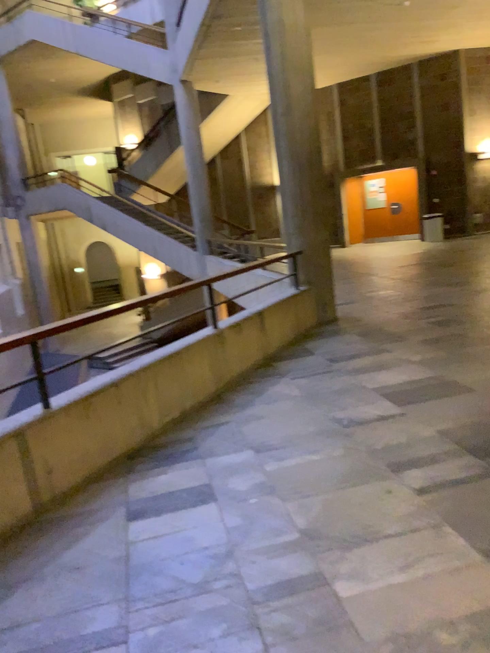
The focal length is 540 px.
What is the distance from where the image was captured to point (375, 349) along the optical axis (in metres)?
4.86

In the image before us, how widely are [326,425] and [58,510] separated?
164 cm

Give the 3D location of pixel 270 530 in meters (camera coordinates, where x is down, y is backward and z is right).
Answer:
(0.94, -2.40, 0.12)

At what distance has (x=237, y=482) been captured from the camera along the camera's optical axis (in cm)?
287

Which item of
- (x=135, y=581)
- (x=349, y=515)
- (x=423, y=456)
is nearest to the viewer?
(x=135, y=581)

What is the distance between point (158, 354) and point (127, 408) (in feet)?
1.62

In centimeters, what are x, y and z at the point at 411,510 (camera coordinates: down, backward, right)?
(85, -242, 75)

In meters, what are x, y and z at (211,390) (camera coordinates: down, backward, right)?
(0.58, -4.39, -0.26)

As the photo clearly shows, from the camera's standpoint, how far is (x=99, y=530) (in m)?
2.58

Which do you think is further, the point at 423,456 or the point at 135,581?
the point at 423,456

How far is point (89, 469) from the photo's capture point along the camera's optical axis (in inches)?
126

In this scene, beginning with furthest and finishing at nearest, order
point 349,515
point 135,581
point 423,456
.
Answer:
1. point 423,456
2. point 349,515
3. point 135,581

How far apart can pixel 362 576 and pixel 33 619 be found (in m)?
1.24

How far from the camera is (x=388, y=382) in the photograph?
406 cm

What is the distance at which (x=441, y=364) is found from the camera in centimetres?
428

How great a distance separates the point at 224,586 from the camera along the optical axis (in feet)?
6.82

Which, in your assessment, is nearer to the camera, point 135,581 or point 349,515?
point 135,581

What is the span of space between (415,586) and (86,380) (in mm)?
2196

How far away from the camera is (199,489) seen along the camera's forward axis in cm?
284

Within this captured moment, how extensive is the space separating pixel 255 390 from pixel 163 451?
43.9 inches

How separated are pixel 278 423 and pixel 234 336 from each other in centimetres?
138

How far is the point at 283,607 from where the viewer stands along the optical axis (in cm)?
194
